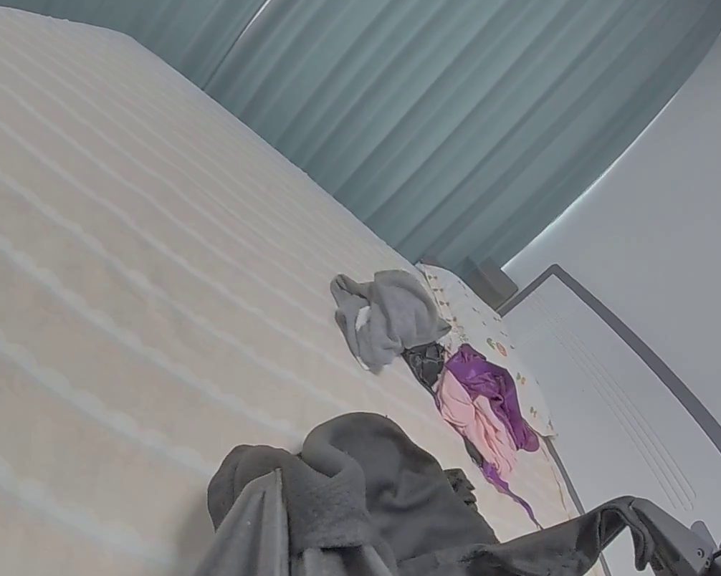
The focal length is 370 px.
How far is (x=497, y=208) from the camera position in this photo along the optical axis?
1.83 meters

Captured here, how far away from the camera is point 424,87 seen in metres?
1.54

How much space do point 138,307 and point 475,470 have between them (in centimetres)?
60.3

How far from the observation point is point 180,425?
0.26m

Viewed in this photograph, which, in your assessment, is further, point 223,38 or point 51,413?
point 223,38

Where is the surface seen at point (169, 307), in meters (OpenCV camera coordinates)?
(-0.189, 0.020, 0.338)

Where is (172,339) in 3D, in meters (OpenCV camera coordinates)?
(-0.173, 0.048, 0.313)

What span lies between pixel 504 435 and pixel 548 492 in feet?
1.20

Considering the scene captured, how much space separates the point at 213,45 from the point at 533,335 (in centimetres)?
182.2

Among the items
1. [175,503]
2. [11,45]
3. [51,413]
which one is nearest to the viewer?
[51,413]

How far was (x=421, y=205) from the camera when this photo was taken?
180.0cm

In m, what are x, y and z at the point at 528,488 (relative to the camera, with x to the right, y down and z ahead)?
(0.388, 0.438, 0.748)

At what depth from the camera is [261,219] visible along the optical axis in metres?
0.69

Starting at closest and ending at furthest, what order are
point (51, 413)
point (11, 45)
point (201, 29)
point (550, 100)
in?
point (51, 413) < point (11, 45) < point (201, 29) < point (550, 100)

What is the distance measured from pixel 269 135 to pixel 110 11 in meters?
1.00

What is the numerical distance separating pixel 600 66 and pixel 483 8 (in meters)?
0.65

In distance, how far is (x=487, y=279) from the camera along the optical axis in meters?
1.84

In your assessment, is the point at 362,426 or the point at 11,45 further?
the point at 11,45

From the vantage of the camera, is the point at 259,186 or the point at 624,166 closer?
the point at 259,186

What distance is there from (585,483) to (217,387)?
1.10 m

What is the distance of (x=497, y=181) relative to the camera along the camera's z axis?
1.77 meters

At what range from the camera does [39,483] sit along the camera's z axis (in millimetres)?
147

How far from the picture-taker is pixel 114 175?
16.14 inches
